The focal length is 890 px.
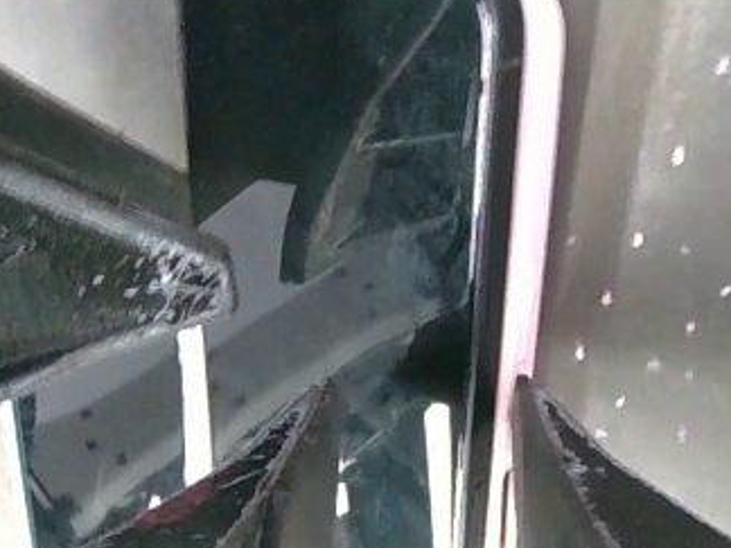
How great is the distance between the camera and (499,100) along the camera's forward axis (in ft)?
0.41

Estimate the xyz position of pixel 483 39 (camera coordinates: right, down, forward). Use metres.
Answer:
(0.017, -0.033, 0.124)

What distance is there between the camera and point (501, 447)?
15.2 centimetres

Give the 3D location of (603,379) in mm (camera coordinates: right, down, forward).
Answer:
(41, 18, 151)

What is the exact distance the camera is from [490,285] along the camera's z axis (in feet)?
0.45

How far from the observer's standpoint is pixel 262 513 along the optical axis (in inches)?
3.62

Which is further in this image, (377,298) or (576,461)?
(377,298)

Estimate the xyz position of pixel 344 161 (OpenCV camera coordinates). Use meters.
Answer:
(-0.003, -0.019, 0.148)

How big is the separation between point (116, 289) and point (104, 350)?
11 millimetres

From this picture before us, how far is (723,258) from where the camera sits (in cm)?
13.2

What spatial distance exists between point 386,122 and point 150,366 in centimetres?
9.7

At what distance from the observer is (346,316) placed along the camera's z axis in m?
0.16

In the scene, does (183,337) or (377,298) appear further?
(183,337)

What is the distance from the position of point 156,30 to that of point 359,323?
0.08 meters

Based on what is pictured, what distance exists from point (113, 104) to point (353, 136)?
86 mm

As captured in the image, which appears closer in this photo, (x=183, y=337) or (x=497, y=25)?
(x=497, y=25)

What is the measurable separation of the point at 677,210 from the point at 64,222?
0.10m

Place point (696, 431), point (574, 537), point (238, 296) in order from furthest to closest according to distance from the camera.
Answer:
point (238, 296)
point (696, 431)
point (574, 537)

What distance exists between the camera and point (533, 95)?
0.13 meters

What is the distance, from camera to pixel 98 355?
0.16m

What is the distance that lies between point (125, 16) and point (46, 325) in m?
0.08

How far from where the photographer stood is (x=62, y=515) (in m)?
0.25

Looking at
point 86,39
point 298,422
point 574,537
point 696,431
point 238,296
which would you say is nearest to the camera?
point 574,537
